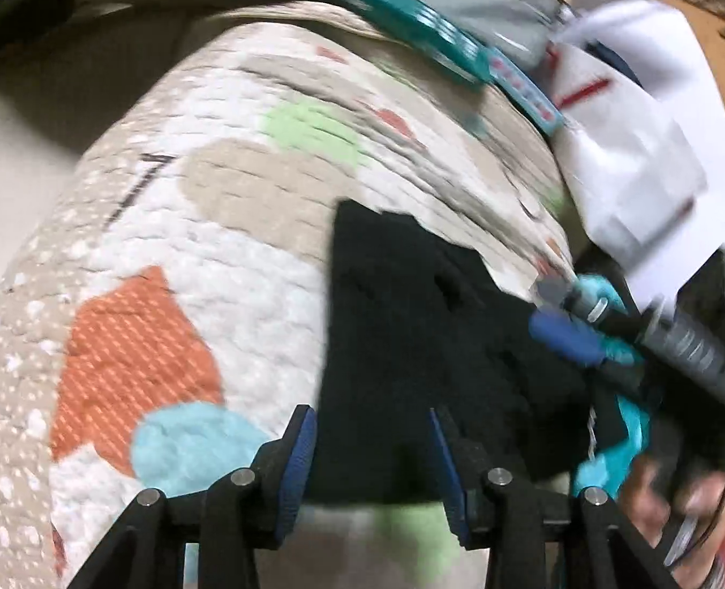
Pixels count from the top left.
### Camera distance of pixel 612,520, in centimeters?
Roughly 4.6 cm from the viewpoint.

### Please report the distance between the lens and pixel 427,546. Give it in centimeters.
16.0 cm, roughly.

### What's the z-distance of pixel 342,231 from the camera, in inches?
Roughly 8.3 in.

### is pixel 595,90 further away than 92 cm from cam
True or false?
False.

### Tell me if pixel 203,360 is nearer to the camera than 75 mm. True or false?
False.

